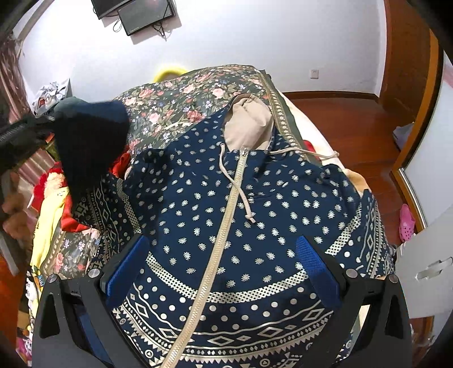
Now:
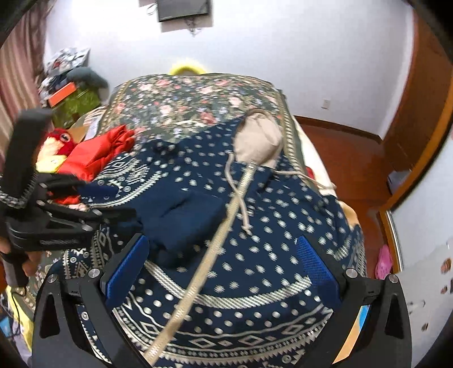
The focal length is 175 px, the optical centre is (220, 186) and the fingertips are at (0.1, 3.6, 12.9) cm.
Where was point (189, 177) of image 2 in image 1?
[184, 178]
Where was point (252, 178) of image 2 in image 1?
[245, 164]
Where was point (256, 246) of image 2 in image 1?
[262, 233]
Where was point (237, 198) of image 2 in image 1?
[235, 188]
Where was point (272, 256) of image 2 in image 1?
[281, 241]
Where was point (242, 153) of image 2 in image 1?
[234, 142]
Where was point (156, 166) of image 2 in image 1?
[152, 174]
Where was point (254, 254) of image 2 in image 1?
[261, 241]
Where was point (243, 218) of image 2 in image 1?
[245, 207]
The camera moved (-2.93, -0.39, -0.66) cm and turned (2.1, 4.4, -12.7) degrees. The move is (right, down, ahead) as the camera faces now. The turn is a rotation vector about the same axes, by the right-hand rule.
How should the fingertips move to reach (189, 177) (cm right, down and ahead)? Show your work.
Same point in image 1: (184, 178)
Lens distortion: small
Without the rotation = (184, 178) rotated by (-2.1, -4.4, 12.7) degrees = (172, 175)
Shift in x = 172 - 189 = -17 px
Pixels from centre = 172 - 220 = -48 px
Depth = (focal length * move right - pixels from centre * move ahead) / shift = (175 * (-2.93) - (-48) * (-0.66)) / (-17) = (-512.75 - 31.68) / (-17) = -544.43 / (-17) = 32.0 cm
Right of the camera = (x - centre x) * depth / focal length = (189 - 220) * 32.0 / 175 = -5.7 cm
Down from the camera = (y - centre y) * depth / focal length = (177 - 186) * 32.0 / 175 = -1.6 cm
Offset = (right, down, depth) - fingertips = (-5.7, -1.6, 32.0) - (0.1, 3.6, 12.9) = (-5.8, -5.2, 19.1) cm
Would closing now pinch that exact spot? no
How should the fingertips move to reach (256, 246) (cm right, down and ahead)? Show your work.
Same point in image 1: (262, 233)
Lens distortion: small
Without the rotation = (262, 233) rotated by (-2.1, -4.4, 12.7) degrees = (237, 246)
Shift in x = 237 - 256 = -19 px
Pixels from centre = 237 - 220 = 17 px
Depth = (focal length * move right - pixels from centre * move ahead) / shift = (175 * (-2.93) - 17 * (-0.66)) / (-19) = (-512.75 - (-11.22)) / (-19) = -501.53 / (-19) = 26.4 cm
Right of the camera: about 5.6 cm
Down from the camera: about 9.5 cm
Offset = (right, down, depth) - fingertips = (5.6, 9.5, 26.4) - (0.1, 3.6, 12.9) = (5.5, 5.9, 13.5) cm
Would closing now pinch that exact spot? no
